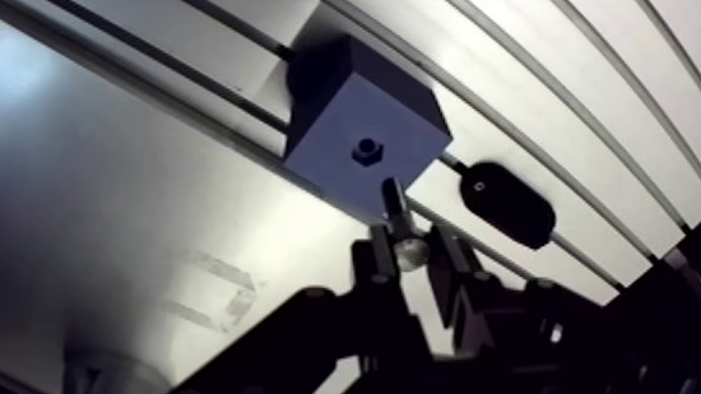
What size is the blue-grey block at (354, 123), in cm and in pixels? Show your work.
Actual size ≈ 9.4 cm
Edge pixels: (313, 182), (396, 66)
Apparent size = sqrt((396 - 313)^2 + (182 - 66)^2) = 143 px
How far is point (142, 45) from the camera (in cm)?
32.7
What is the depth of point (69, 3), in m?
0.305
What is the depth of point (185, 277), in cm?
44.0
